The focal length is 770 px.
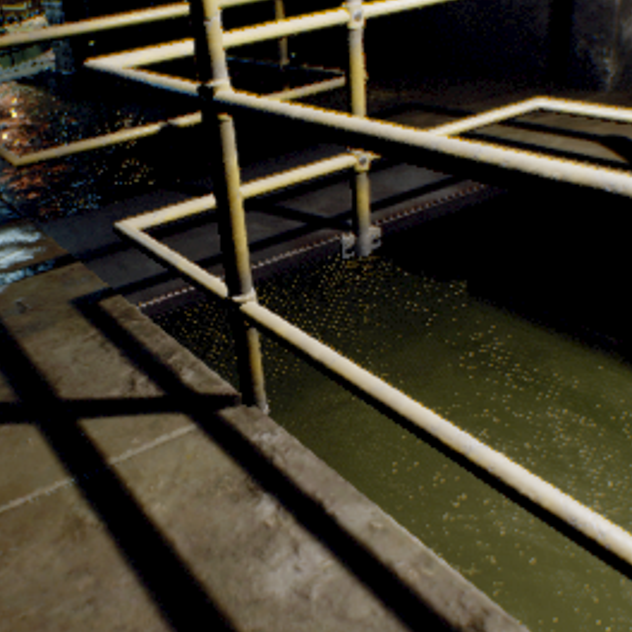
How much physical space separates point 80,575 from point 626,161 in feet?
8.90

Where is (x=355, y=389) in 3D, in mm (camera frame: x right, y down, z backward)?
(63, 133, -1395)

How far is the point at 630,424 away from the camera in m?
3.20

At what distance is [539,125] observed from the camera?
381 centimetres

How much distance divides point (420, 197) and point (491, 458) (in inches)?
80.2

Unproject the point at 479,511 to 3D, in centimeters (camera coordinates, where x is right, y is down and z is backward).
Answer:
(59, 72, -290)

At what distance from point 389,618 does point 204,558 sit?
351 mm

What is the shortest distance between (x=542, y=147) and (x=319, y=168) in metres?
1.35

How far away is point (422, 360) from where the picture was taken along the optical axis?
3.87 meters

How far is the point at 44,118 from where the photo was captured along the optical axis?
934cm

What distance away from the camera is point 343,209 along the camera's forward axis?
9.97 ft

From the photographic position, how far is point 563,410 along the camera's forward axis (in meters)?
3.43

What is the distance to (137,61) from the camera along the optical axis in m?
2.08

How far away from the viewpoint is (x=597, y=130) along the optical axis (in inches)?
144

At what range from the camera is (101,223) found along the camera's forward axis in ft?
10.2

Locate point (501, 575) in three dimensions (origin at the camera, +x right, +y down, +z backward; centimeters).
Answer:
(60, 87, -262)
